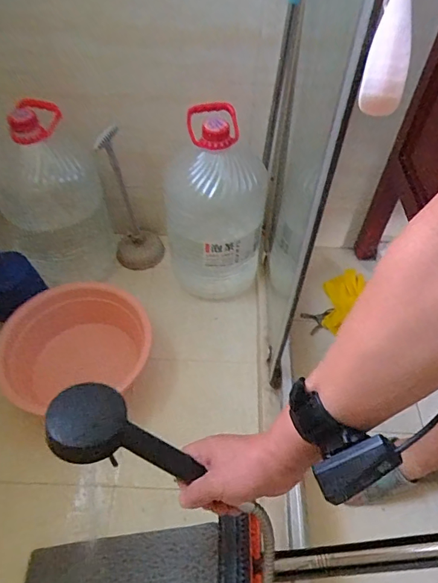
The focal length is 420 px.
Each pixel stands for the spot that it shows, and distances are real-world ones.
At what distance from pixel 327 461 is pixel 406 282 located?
0.17m

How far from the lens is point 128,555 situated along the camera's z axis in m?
0.67

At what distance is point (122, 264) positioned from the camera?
4.062ft

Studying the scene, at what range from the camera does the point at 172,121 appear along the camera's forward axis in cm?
104.2

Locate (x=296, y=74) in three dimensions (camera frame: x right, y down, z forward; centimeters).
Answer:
(16.5, -46.2, 90.2)

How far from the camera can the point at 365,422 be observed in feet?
1.20

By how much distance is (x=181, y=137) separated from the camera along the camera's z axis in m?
1.08

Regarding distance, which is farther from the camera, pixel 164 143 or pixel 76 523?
pixel 164 143

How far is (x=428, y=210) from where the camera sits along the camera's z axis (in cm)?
31.5

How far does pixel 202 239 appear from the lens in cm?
106.9

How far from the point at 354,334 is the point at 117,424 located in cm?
26.5

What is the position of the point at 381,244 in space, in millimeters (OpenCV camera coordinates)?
(498, -145, 1299)

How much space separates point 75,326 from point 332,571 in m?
0.76

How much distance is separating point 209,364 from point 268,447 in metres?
0.67

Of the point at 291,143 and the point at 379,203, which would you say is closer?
the point at 291,143

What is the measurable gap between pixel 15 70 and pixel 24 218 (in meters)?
0.36

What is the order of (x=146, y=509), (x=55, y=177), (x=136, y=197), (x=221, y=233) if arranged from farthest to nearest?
(x=136, y=197), (x=221, y=233), (x=55, y=177), (x=146, y=509)

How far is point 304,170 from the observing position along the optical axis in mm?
1094

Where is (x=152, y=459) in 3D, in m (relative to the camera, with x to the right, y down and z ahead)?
(-0.070, 0.179, 0.451)

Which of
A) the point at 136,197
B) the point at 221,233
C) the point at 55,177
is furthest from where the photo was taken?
the point at 136,197

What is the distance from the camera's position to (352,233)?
131.8 cm

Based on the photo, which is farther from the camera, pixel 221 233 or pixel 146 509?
pixel 221 233

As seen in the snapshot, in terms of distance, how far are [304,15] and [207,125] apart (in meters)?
0.27
